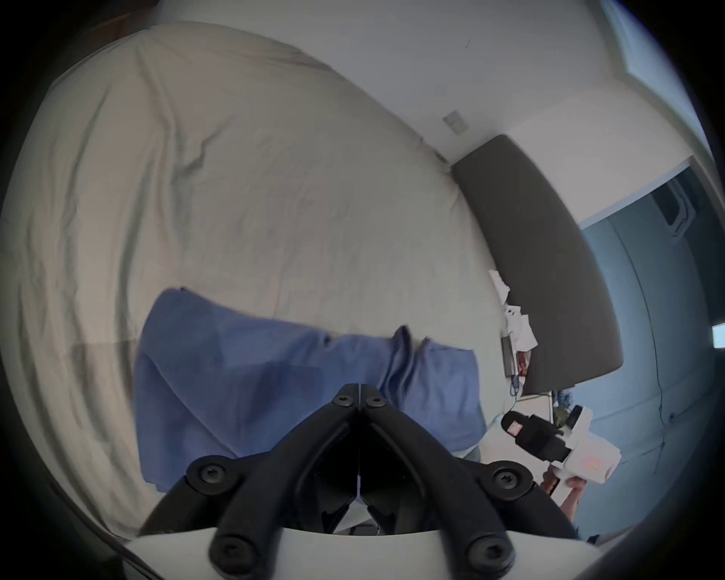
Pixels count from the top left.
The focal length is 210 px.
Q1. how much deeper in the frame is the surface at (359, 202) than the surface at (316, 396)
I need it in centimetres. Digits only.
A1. 16.8

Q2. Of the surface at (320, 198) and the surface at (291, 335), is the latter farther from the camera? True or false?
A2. false

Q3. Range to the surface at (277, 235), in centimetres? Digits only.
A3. 21.6

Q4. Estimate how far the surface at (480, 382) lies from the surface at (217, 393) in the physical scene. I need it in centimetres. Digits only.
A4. 49.7

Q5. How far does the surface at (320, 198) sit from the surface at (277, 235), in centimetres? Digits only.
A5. 10.2

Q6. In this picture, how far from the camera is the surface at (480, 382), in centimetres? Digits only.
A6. 41.8

